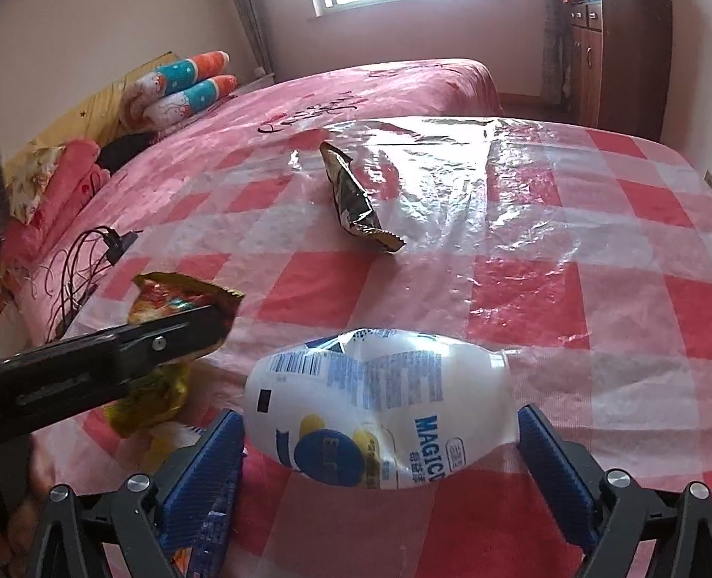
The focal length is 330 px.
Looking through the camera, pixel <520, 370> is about 0.118 metres away.
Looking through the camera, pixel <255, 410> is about 0.101 metres away.
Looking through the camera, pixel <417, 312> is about 0.153 metres away.
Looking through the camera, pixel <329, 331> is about 0.158 metres away.
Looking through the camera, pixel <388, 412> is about 0.094 metres away.
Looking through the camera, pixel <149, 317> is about 0.140 metres away.
